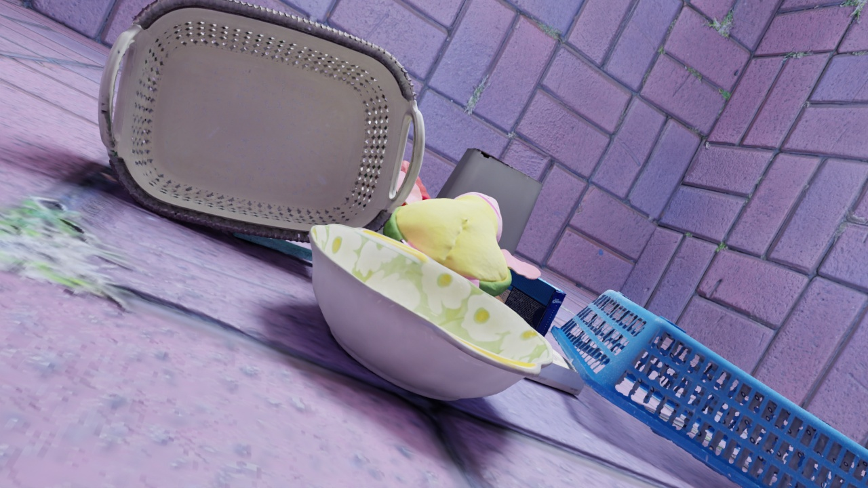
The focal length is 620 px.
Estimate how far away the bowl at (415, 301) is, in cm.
44.0
